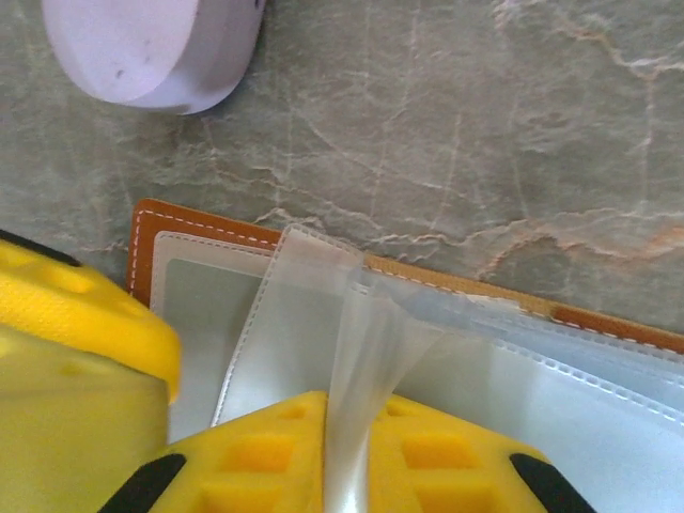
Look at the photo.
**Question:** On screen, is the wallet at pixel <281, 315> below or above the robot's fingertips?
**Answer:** Above

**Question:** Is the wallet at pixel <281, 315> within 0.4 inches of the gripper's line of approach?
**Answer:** No

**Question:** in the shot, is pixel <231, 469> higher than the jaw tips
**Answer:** No

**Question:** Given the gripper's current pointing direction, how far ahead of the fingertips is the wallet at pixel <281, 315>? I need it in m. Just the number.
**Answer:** 0.010

